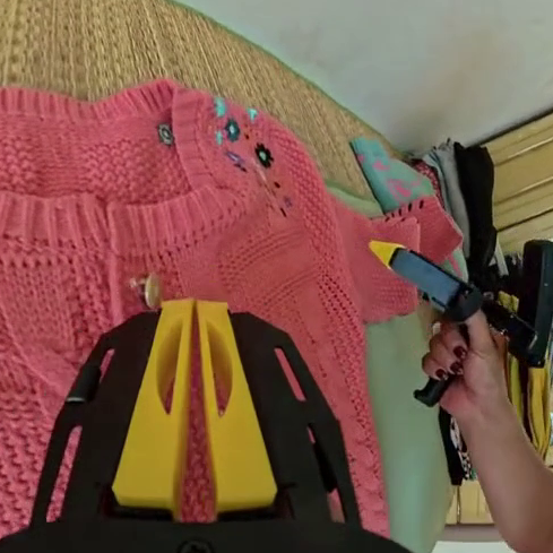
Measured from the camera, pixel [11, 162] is 126mm away.
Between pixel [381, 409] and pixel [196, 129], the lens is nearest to pixel [196, 129].
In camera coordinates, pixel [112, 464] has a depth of 56mm.
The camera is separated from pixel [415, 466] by 432mm.
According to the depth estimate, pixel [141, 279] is 165mm from the camera.
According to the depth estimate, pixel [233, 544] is 43mm from the camera.
